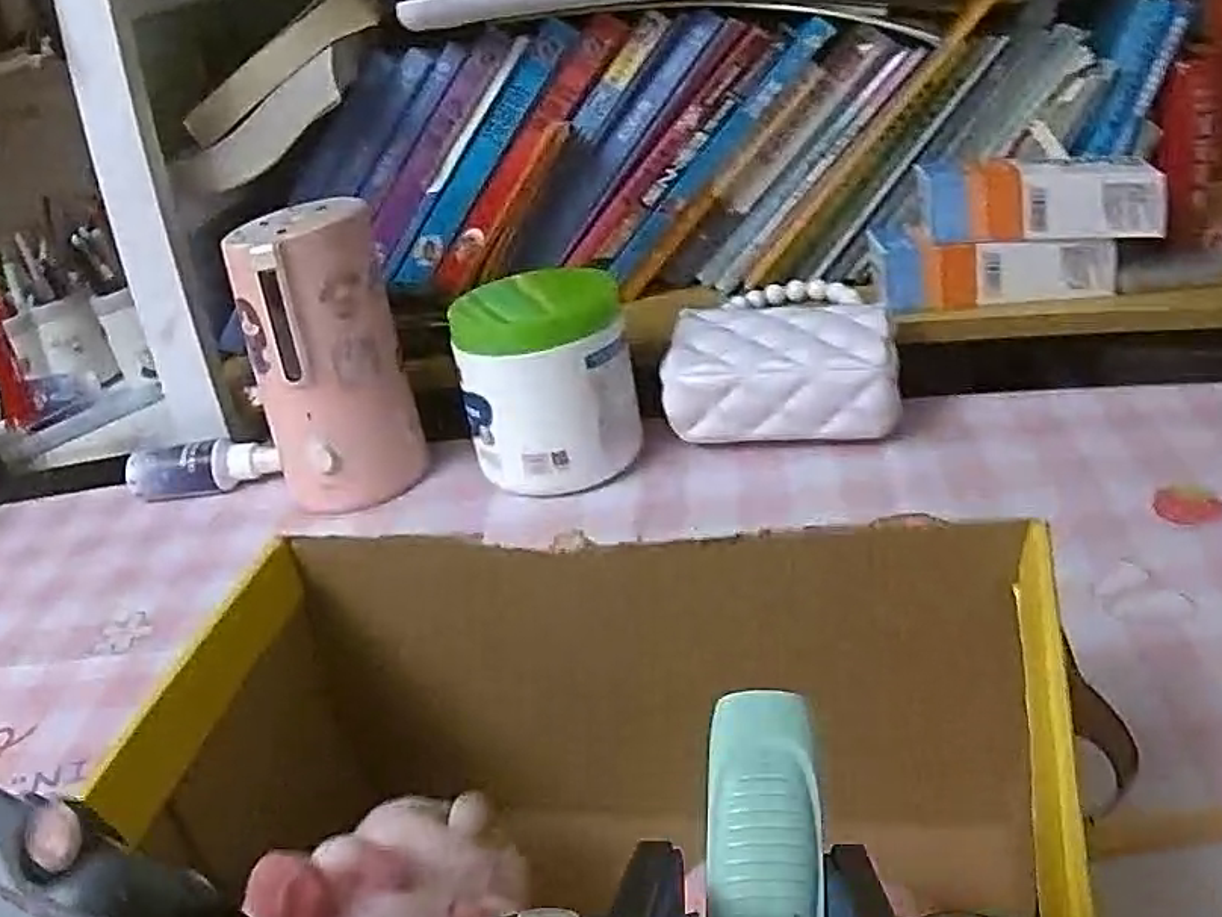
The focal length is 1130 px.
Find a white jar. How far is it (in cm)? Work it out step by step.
Pixel: (542, 359)
Edges: (463, 399), (629, 366)
Size in the image = √((629 − 463)² + (399 − 366)²) = 169 px
Real size ≈ 8.8 cm
Distance from the camera = focal length × real size / size in the image = 1130 × 8.8 / 169 = 58.8 cm
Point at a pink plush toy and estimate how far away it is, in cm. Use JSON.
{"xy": [424, 870], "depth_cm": 29.0}
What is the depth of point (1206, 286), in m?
0.653
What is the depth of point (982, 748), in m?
0.346
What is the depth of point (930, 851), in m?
0.361
